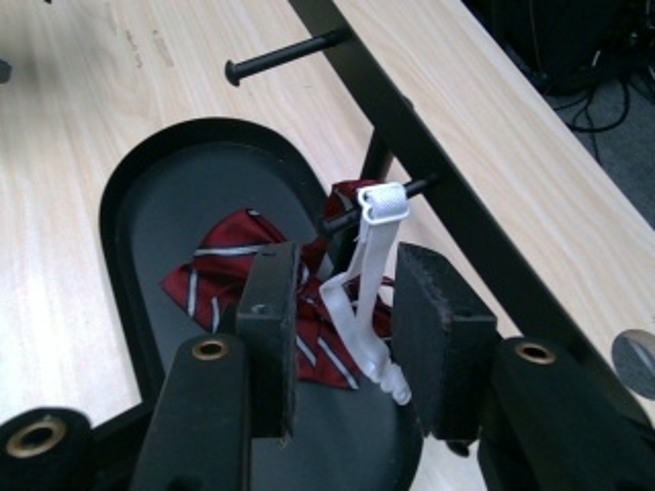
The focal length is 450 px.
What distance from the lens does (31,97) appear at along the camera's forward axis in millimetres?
362

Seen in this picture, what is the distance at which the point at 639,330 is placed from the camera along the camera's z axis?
339 millimetres

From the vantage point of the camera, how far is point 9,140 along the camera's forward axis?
341 millimetres

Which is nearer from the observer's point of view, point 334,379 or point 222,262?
point 222,262

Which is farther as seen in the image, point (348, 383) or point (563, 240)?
point (563, 240)

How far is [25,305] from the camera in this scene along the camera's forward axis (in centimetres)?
28.7

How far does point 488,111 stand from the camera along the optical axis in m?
0.42

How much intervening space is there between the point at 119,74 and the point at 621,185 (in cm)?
138.5

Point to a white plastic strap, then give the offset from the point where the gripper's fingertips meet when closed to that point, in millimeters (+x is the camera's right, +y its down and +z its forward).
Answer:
(367, 293), offset (12, 12, 56)

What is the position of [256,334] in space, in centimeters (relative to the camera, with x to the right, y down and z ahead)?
(-1.1, 1.4, 7.1)

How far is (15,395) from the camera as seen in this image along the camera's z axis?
263 millimetres

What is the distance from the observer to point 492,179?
0.38 meters

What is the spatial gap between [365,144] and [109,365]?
0.26 metres

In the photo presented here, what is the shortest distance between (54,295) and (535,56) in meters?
1.42

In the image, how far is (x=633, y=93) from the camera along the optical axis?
1.48 m

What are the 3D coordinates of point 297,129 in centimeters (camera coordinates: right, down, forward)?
(-2.6, -9.9, 37.9)

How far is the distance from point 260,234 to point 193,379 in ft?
0.55
